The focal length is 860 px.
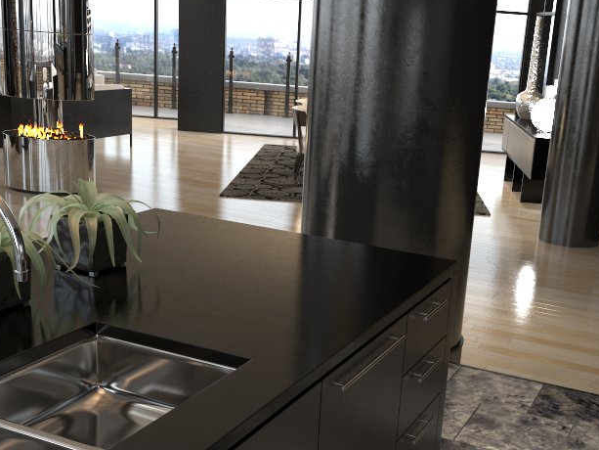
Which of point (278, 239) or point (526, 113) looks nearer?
point (278, 239)

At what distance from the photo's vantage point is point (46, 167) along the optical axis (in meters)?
8.27

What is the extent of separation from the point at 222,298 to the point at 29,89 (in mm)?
6440

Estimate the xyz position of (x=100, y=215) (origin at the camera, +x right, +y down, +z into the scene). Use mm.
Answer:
(-539, -23, 2393)

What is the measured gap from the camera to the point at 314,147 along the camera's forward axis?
3.98 m

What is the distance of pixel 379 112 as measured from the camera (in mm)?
3823

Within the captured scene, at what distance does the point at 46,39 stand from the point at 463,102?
517 centimetres

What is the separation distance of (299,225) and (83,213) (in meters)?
5.40

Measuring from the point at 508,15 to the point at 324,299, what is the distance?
36.4ft

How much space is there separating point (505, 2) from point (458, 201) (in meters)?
9.21

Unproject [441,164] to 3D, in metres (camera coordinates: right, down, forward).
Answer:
(0.65, -0.28, 3.95)

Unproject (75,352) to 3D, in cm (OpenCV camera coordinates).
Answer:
(-51, 29, 200)

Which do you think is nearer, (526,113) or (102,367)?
(102,367)

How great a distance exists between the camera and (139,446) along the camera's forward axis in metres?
1.47

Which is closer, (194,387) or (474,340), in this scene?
(194,387)

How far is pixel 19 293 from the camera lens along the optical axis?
201 cm

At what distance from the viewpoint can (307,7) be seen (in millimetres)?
12780

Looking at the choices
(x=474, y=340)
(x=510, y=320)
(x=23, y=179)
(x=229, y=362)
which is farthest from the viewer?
(x=23, y=179)

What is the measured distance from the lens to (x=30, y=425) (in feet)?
6.21

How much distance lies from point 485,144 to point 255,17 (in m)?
3.88

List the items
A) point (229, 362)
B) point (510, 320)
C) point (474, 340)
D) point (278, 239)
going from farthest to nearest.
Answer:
point (510, 320) > point (474, 340) > point (278, 239) > point (229, 362)

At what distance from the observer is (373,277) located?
2511 millimetres

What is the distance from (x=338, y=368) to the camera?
195 centimetres
